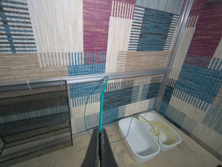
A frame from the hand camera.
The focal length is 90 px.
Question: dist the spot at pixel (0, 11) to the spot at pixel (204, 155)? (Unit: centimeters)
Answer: 115.9

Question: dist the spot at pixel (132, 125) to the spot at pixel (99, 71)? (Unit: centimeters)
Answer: 46.2

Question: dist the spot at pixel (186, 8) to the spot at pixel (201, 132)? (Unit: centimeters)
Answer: 77.3

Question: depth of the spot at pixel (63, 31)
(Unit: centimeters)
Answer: 38.2

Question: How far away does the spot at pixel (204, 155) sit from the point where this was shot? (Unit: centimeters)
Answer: 62.3

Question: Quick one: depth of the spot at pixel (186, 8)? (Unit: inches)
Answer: 25.9

